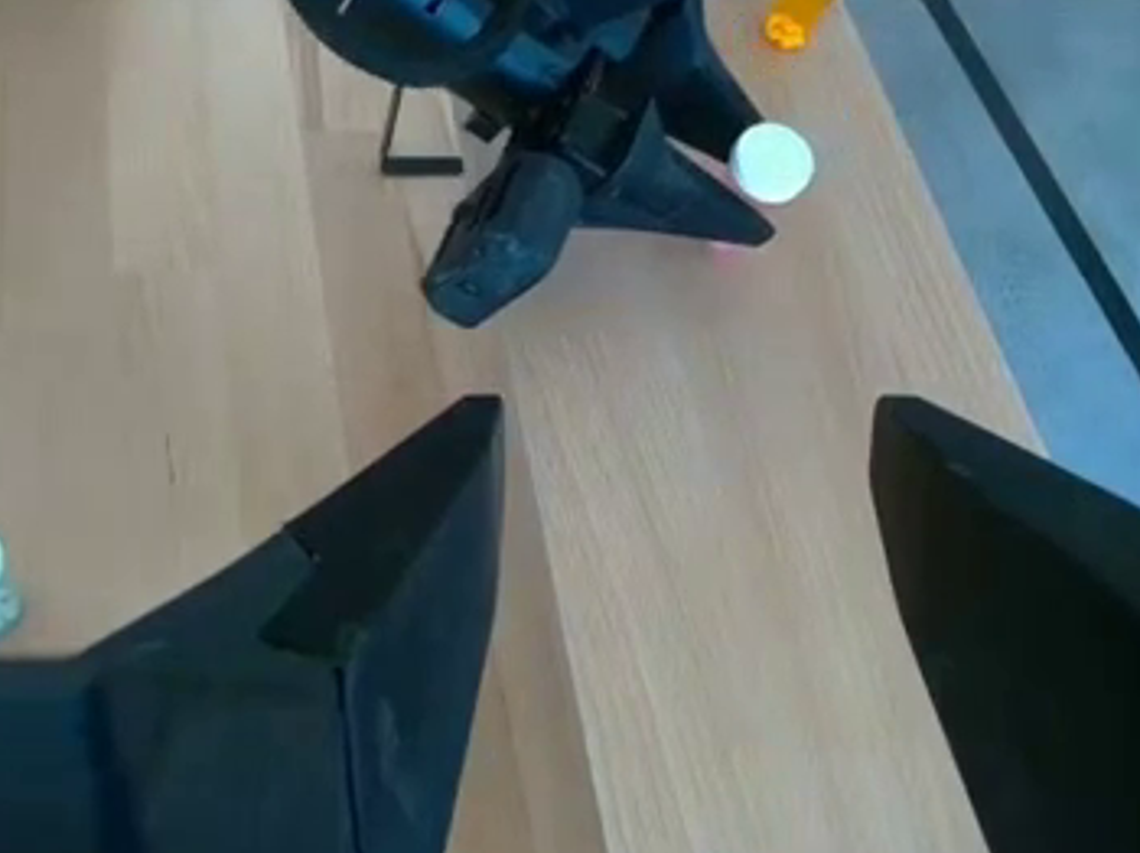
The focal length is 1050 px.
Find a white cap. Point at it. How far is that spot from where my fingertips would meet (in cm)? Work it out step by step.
Where the fingertips would meet: pixel (682, 461), depth ≈ 10.9 cm
White cap: pixel (773, 157), depth ≈ 37.3 cm
Forward = object depth - fingertip depth = 37.3 - 10.9 = 26.4 cm
Right of the fingertips ≈ 5.8 cm
Down from the fingertips ≈ -6.3 cm
Total distance = sqrt(forward^2 + right^2 + down^2) = sqrt(26.4^2 + 5.8^2 + (-6.3)^2) = 27.8 cm
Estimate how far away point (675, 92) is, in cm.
36.3
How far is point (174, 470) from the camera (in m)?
0.444
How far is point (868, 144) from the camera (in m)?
0.454
